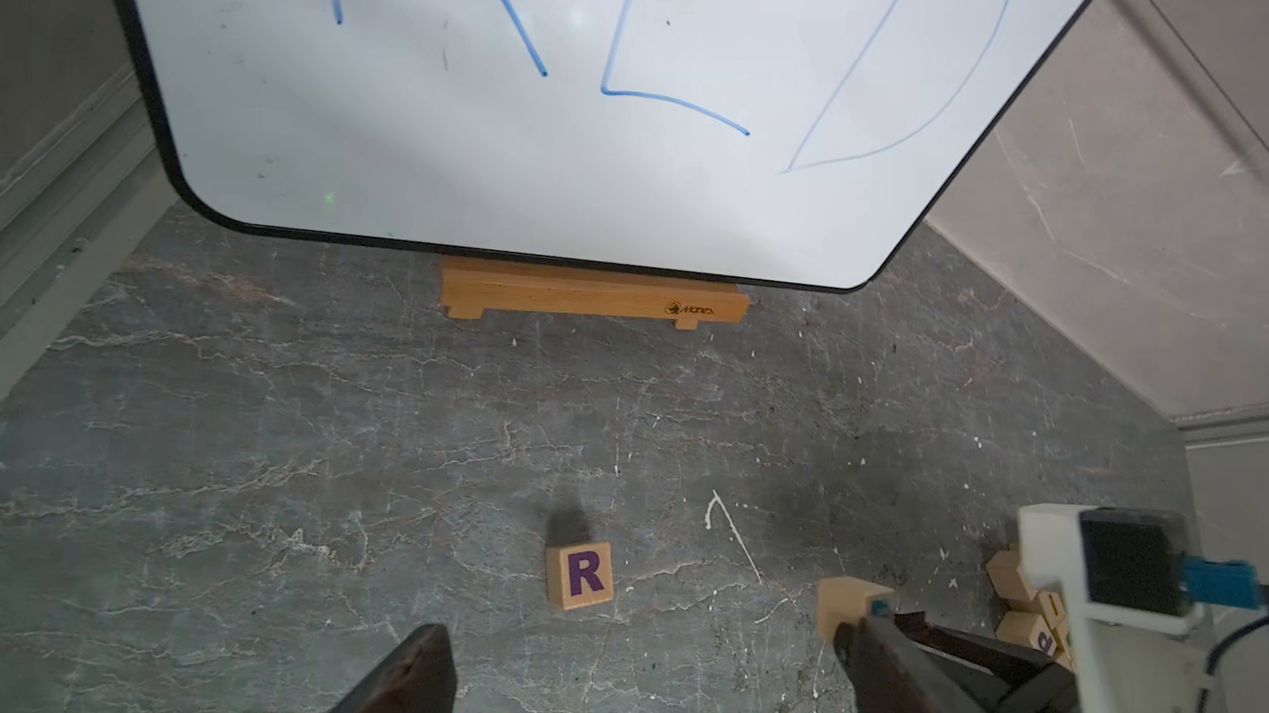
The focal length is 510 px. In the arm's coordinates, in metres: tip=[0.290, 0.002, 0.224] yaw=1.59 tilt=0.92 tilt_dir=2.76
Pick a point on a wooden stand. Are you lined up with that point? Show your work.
Wooden stand: pixel (480, 285)
Where the gripper would land if lowered vertically: (475, 599)
Offset right in the image ≈ -0.023 m
Offset up in the image ≈ 0.141 m
Image right, in the arm's axes = (cos(yaw), sin(yaw)) = (cos(1.59), sin(1.59)) = (-0.019, 1.000)
Image up, in the arm's axes = (-sin(yaw), cos(yaw)) = (-1.000, -0.019)
Move = offset right × image right + offset up × image up = -0.023 × (-0.019, 1.000) + 0.141 × (-1.000, -0.019) = (-0.141, -0.026) m
New position = tip + move = (0.290, 0.002) + (-0.141, -0.026) = (0.149, -0.024) m
Distance to move = √((-0.141)² + (-0.026)²) = 0.143 m
Lined up (within 0.02 m)? 0.143 ≥ 0.02, so no
